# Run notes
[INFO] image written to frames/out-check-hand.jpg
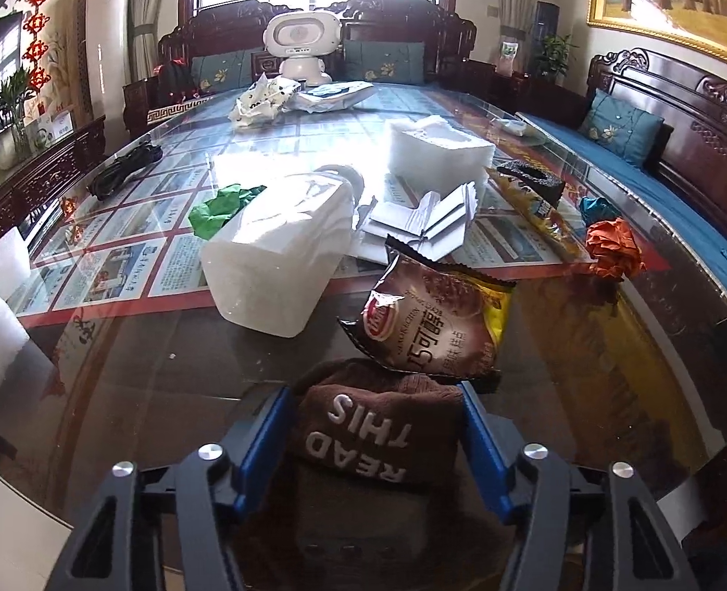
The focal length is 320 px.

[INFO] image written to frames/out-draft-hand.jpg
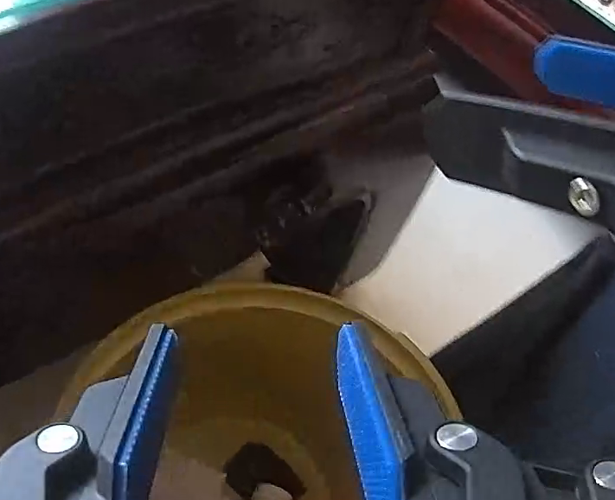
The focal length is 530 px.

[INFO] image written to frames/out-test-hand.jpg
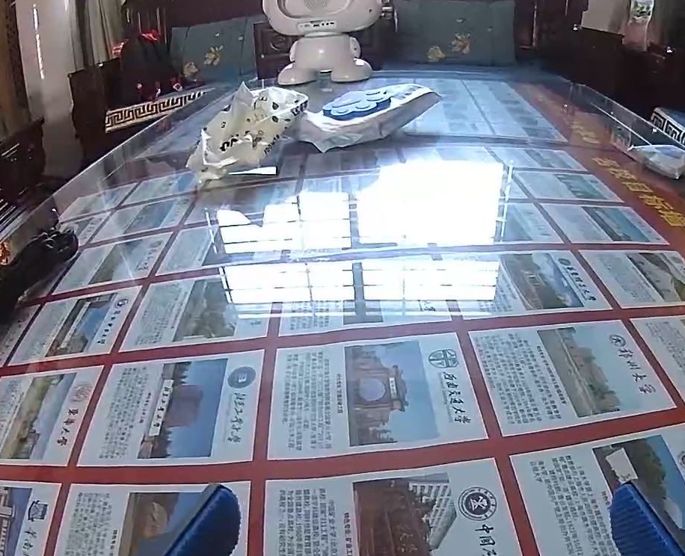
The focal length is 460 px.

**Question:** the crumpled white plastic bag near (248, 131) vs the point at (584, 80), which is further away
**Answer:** the point at (584, 80)

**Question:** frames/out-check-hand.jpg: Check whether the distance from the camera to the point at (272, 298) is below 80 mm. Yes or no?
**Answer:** no

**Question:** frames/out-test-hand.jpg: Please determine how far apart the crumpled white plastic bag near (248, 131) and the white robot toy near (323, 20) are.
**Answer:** 585 mm

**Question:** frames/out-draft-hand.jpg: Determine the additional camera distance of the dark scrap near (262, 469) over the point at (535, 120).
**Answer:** 457 mm

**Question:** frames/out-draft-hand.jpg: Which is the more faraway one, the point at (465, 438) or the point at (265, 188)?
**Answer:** the point at (265, 188)

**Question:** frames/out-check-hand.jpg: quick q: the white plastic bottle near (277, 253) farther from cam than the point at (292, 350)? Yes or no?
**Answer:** no

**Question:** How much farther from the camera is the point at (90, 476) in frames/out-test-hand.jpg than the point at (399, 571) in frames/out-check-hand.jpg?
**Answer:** 101 mm

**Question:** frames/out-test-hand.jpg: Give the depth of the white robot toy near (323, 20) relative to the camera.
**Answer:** 893 mm

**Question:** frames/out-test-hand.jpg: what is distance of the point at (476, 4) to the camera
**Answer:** 1701 mm

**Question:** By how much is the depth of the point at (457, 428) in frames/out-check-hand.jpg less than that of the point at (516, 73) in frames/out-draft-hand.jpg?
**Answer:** 677 mm

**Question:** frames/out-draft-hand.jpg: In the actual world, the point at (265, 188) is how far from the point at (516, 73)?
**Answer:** 590 mm

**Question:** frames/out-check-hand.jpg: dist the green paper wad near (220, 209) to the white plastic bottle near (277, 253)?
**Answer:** 111 mm

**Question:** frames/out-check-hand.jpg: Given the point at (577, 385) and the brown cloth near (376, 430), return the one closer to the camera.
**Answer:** the brown cloth near (376, 430)

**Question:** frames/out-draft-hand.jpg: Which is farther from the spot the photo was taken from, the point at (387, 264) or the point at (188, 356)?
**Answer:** the point at (387, 264)

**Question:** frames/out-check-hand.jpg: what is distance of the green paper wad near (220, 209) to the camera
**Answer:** 201 mm

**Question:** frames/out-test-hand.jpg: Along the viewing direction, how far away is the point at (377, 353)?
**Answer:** 234 mm

